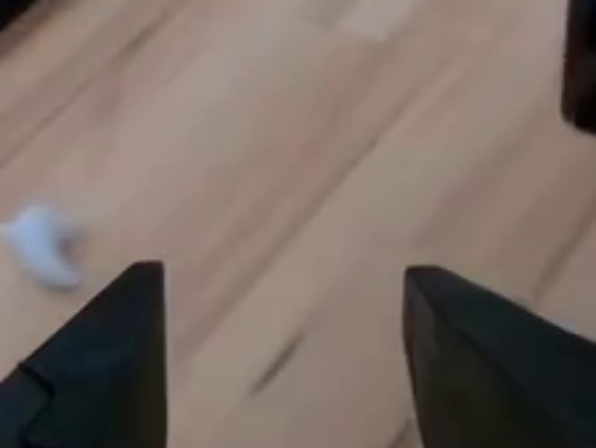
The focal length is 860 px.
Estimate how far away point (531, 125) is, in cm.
26.8
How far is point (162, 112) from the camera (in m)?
0.313
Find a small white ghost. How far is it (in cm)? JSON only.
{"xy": [38, 234], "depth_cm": 28.1}
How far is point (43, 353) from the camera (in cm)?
7.8
